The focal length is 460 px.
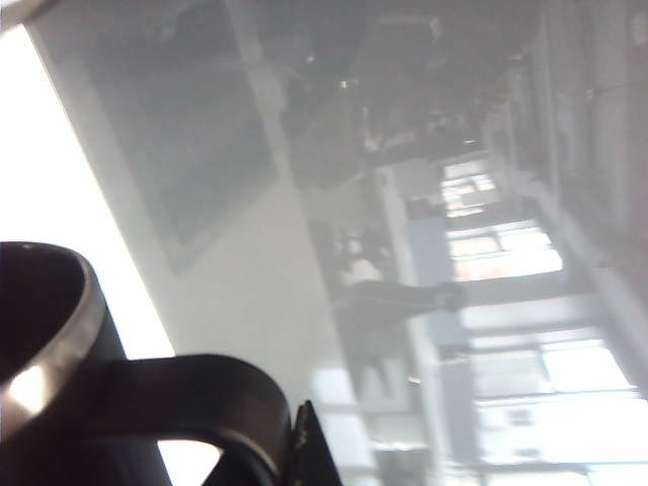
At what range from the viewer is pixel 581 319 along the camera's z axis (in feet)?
1.088

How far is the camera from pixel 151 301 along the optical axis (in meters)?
0.377

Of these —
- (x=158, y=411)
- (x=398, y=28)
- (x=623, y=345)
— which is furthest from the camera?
(x=623, y=345)

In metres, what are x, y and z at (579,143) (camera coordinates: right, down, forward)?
(0.150, -0.059, 0.278)

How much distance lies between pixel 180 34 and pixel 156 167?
0.092 m

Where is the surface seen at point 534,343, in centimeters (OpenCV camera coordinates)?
(15.3, 7.7, 34.7)

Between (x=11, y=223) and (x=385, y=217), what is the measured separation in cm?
26.3

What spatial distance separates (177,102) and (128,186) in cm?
7.8

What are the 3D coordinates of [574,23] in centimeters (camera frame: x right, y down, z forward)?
(13.3, -11.8, 25.0)

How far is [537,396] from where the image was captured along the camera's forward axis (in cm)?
36.8

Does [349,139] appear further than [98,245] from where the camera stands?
No

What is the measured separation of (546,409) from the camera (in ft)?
1.224

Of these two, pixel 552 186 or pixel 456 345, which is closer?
pixel 552 186

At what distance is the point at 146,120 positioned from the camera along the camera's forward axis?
0.317m

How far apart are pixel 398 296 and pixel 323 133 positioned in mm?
135

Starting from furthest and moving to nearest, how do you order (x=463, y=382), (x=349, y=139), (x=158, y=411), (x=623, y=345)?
(x=463, y=382), (x=623, y=345), (x=349, y=139), (x=158, y=411)

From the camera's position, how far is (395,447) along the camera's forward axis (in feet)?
1.377

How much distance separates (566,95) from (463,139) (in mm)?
61

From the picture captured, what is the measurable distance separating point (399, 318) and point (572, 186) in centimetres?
15.2

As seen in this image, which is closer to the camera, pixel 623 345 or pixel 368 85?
pixel 368 85

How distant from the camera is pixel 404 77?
27.9 centimetres

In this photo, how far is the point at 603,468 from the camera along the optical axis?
39.1 centimetres

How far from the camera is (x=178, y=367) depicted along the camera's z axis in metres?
0.078
